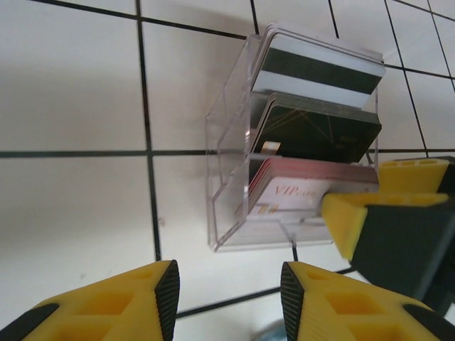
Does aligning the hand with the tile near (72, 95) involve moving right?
No

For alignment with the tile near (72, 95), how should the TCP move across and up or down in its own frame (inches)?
Left 3.7 in and up 1.5 in

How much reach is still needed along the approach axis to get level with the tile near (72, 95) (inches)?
4.0 in

